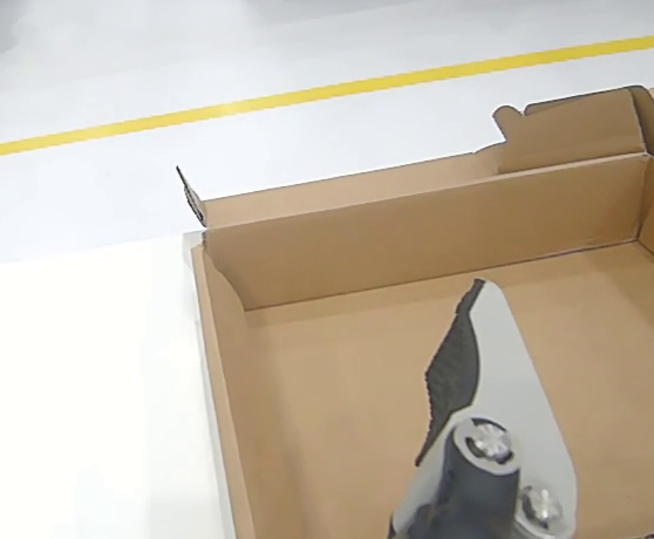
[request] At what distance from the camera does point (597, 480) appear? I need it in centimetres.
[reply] 32 centimetres.
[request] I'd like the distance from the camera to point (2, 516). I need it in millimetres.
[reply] 295 millimetres.
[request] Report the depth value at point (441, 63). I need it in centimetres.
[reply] 233 centimetres.
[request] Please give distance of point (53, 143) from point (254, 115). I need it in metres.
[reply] 0.78 metres.
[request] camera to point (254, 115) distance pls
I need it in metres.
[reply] 2.07 metres.
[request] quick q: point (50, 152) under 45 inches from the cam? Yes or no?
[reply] No.
